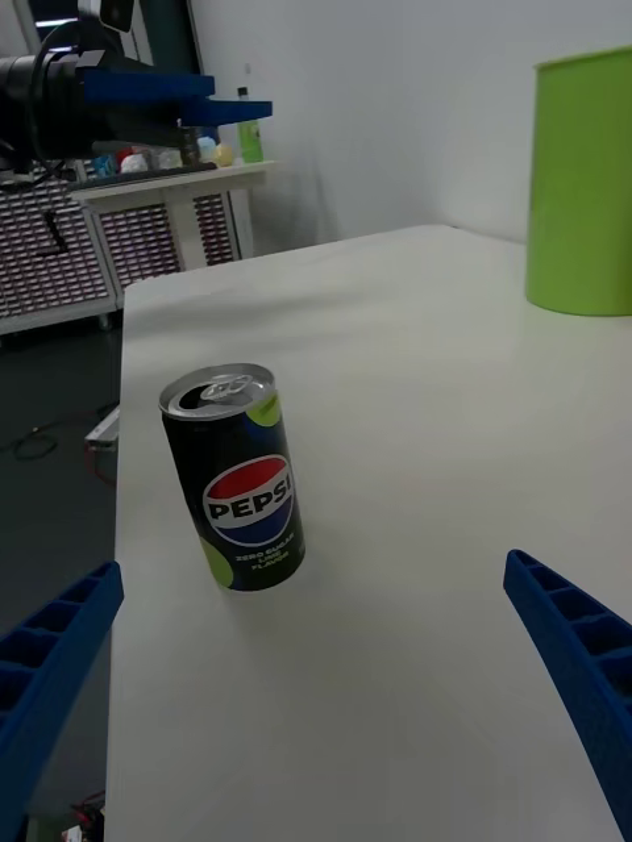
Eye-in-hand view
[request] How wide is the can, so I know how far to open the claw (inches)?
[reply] 1.9 inches.
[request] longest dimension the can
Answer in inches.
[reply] 4.3 inches.
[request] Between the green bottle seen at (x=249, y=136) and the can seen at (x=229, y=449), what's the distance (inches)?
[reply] 64.2 inches.
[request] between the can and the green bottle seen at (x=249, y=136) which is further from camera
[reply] The green bottle.
